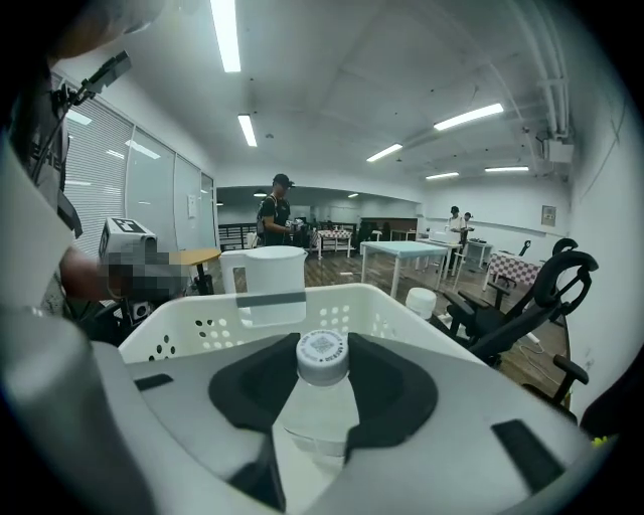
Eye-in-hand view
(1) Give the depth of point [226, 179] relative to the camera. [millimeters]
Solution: 3928 millimeters
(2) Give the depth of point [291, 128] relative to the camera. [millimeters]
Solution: 3308 millimeters
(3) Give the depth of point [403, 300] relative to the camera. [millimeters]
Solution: 2186 millimeters
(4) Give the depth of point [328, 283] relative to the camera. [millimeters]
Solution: 2743 millimeters
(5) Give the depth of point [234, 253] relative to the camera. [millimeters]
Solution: 315 millimeters
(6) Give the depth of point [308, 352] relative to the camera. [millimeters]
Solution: 83 millimeters
